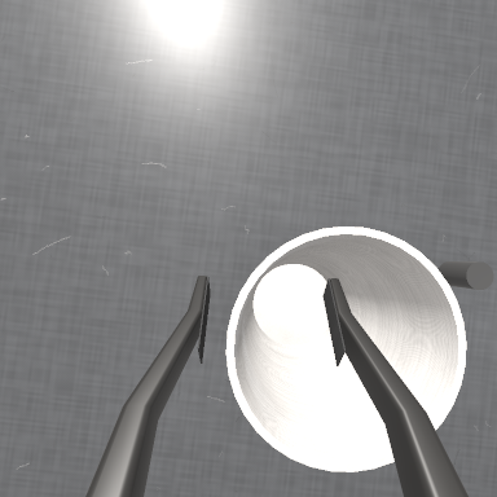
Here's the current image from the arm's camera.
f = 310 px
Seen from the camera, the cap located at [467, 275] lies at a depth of 0.21 meters.
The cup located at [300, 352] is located 0.09 meters from the end effector's fingertips.
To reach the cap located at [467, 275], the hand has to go right.
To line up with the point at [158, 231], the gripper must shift left.
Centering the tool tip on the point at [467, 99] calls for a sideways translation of 0.16 meters to the right.
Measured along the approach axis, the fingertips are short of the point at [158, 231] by 0.08 meters.
